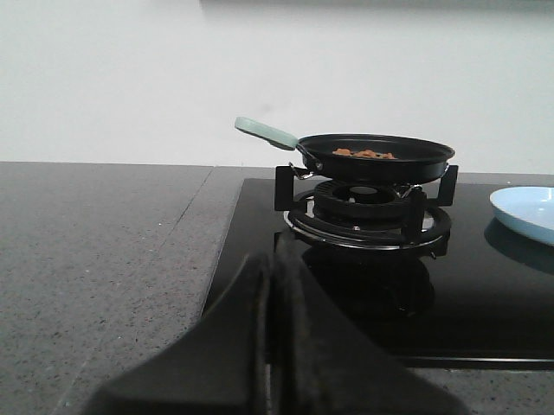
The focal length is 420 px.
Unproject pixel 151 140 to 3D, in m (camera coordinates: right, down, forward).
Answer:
(-0.220, -0.083, 0.738)

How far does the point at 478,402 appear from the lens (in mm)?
232

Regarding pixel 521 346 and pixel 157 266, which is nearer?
pixel 521 346

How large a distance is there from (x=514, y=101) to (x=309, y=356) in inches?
30.49

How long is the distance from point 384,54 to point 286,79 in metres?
0.165

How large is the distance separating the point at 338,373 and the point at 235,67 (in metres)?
0.681

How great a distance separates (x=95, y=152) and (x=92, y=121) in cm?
5.4

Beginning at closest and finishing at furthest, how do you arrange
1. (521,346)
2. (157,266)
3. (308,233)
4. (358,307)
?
(521,346) < (358,307) < (157,266) < (308,233)

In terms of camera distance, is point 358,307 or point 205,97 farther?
point 205,97

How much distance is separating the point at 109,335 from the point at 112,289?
0.062m

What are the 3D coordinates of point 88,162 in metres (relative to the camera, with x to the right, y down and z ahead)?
(-0.332, -0.046, 0.749)

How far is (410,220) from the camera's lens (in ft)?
1.319

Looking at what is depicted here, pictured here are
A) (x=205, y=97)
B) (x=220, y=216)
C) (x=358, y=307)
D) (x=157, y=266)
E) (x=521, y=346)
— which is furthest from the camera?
(x=205, y=97)

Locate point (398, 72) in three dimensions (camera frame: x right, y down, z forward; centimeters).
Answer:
(19.9, -19.1, 70.1)

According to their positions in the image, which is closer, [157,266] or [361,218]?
[157,266]

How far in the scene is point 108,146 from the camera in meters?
0.740

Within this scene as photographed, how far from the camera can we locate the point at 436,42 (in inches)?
27.04

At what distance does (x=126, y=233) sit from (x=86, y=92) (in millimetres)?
374

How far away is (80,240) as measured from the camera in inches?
16.72

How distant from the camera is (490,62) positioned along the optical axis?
69.6cm

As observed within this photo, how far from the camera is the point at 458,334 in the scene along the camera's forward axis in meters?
0.284

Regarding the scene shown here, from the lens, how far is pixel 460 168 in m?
0.753

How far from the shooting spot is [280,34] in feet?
2.247
